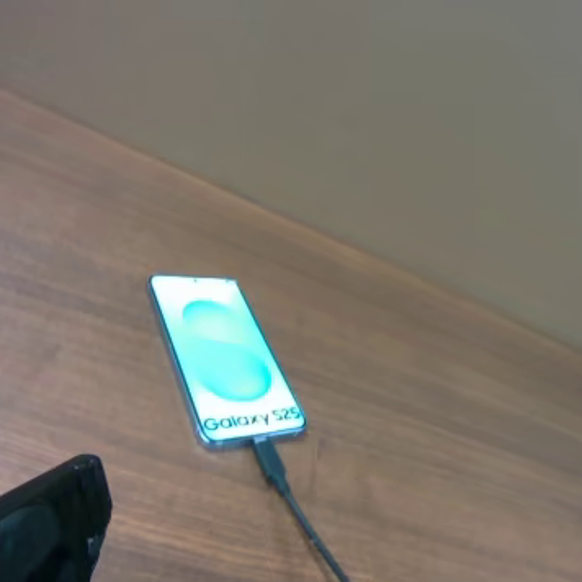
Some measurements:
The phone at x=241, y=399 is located 25.2cm from the end effector's fingertips.
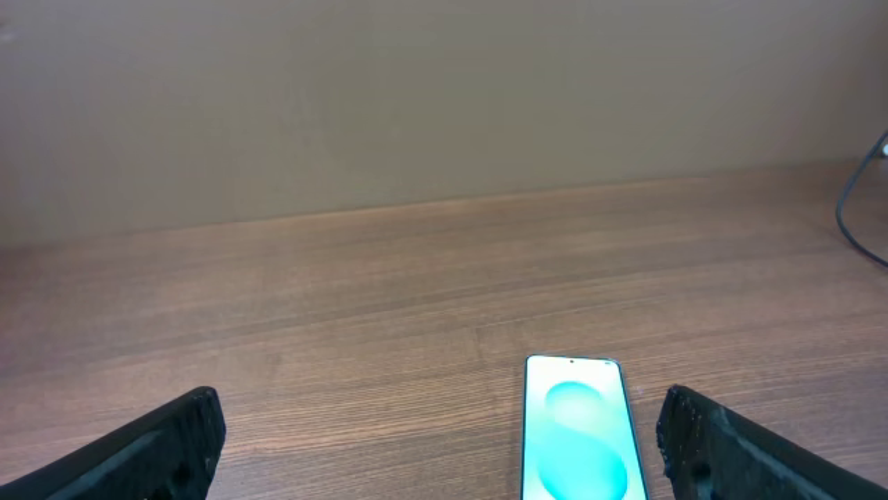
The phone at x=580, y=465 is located 20.8cm from the end effector's fingertips.
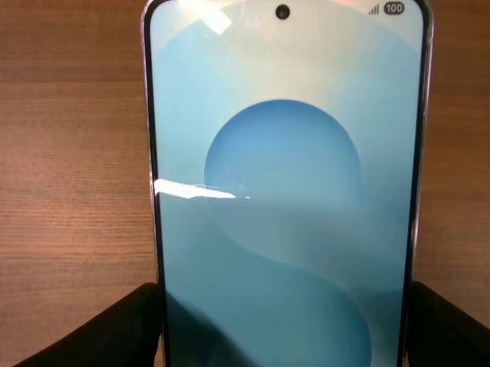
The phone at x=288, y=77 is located 6.1cm from the end effector's fingertips.
